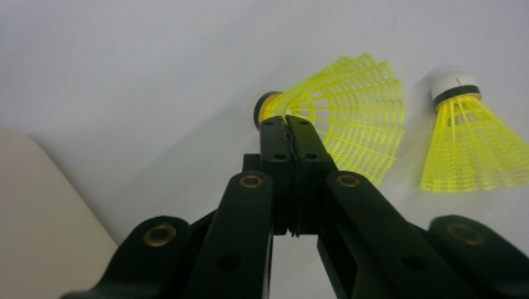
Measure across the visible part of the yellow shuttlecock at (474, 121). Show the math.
True size ≈ 7.6 cm
Edges: (474, 79), (474, 189)
Apparent size = 189 - 79 = 110 px
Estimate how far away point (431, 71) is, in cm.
20.4
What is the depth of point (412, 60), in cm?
20.5
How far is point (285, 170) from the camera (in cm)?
8.8
